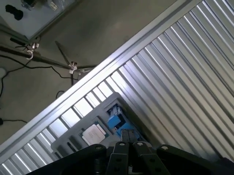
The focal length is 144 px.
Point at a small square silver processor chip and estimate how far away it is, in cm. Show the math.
Location: (94, 133)
Endpoints: (85, 141), (102, 128)
Apparent size = √((102 - 85)² + (141 - 128)²) = 21 px
Physical size ≈ 4.8 cm
Distance = focal length · physical size / apparent size = 144 · 4.8 / 21 = 32.9 cm
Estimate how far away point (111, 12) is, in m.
1.155
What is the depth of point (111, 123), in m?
0.180
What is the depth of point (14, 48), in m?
0.355
